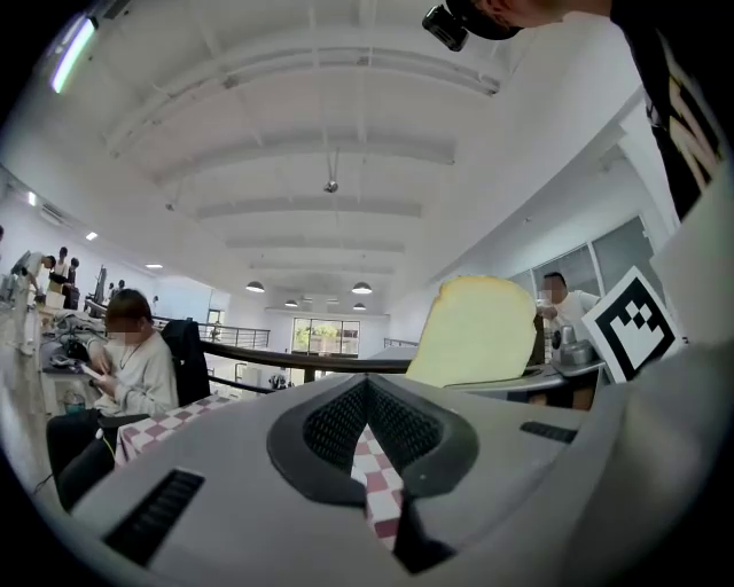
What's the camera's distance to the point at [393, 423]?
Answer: Roughly 7.4 cm.
